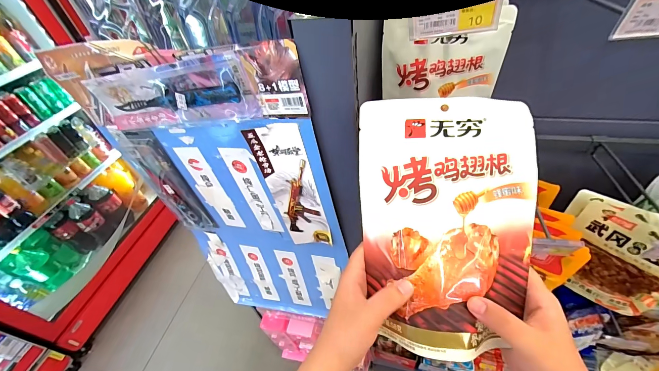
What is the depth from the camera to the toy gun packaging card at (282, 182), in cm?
44.4
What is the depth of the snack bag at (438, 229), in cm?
27.6
